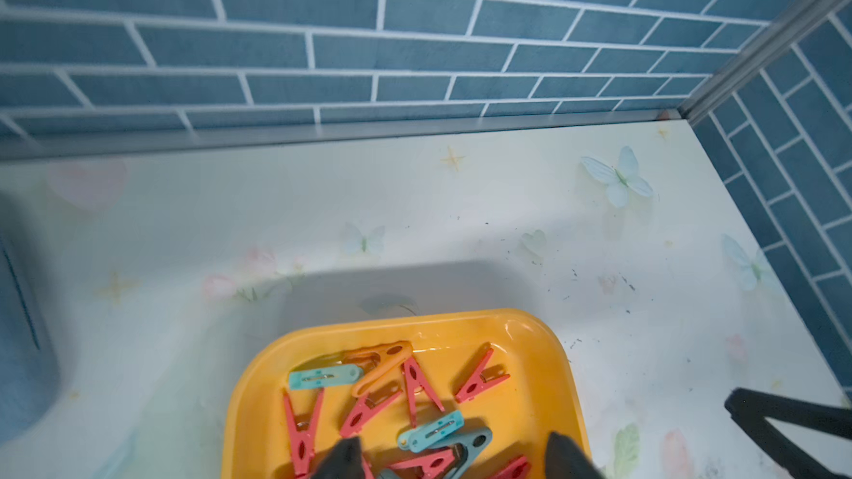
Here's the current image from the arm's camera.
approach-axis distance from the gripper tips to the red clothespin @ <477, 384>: 0.152 m.
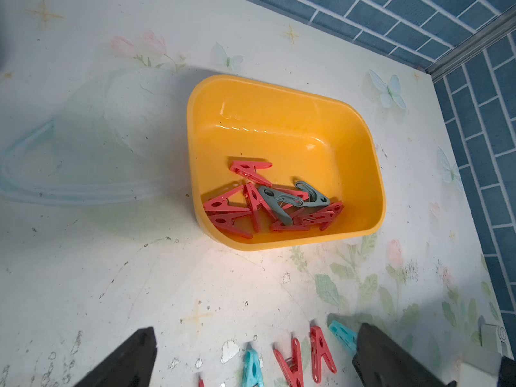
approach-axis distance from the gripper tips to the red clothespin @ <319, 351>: 0.097 m.
